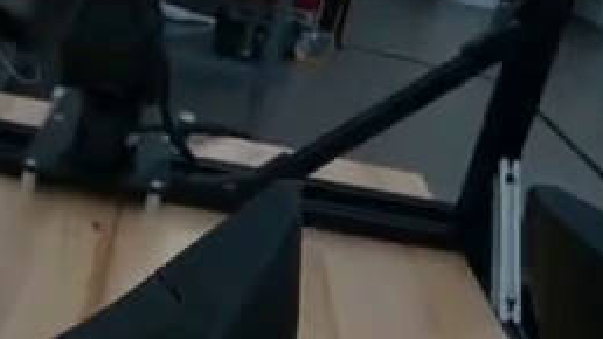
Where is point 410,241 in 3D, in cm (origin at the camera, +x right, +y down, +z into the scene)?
(11.0, 7.1, 76.2)

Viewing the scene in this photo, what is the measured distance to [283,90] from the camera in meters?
3.45

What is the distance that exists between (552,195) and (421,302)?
1.917 feet

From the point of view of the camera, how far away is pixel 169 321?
0.07 meters

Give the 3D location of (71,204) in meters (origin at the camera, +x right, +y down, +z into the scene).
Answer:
(-0.199, 0.029, 0.679)

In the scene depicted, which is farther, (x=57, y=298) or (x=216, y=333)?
(x=57, y=298)

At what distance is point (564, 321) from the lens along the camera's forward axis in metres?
0.09

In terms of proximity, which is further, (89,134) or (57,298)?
(89,134)

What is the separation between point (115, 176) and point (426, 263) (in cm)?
30.2

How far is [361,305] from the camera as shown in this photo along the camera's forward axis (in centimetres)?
64.1

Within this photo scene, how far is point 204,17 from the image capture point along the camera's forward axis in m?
3.53

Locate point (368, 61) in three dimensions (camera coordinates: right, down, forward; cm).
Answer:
(38.2, -61.2, 425.3)

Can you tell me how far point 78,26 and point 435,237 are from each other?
0.39 meters

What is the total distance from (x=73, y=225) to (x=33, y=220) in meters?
0.03

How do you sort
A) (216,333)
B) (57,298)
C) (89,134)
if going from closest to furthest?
1. (216,333)
2. (57,298)
3. (89,134)

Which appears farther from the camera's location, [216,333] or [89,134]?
[89,134]

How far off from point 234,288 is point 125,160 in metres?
0.66

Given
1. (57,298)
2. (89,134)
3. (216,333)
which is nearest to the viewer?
(216,333)

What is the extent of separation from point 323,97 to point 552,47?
285.1 cm

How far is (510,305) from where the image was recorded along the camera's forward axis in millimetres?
681

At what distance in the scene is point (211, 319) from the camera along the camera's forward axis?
6.8 centimetres

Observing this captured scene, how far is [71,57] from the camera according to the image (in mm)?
650

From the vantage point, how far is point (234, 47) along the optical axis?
3.48m
